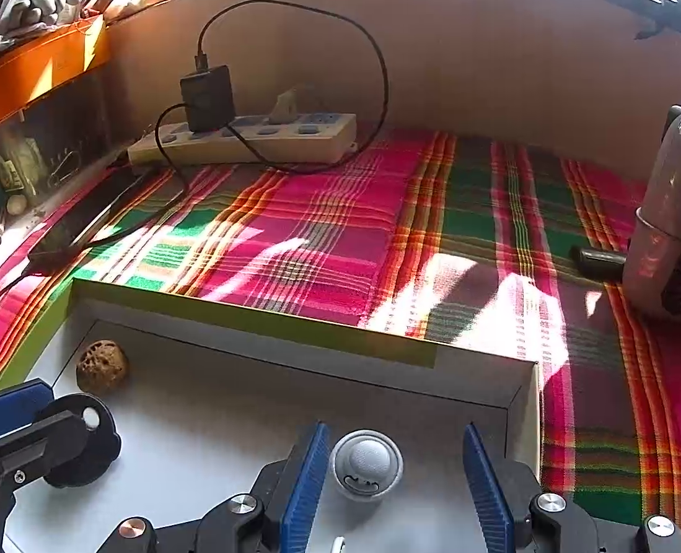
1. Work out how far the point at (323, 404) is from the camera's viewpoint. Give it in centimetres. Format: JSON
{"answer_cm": 15.3}
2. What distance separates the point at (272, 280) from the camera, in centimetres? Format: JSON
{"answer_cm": 21.6}
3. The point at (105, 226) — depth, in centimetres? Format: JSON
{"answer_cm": 29.4}
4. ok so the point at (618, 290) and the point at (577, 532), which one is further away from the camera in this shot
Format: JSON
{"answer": "point at (618, 290)"}
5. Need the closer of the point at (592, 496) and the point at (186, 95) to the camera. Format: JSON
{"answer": "point at (592, 496)"}
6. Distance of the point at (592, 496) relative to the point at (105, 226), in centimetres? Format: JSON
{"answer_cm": 38.8}
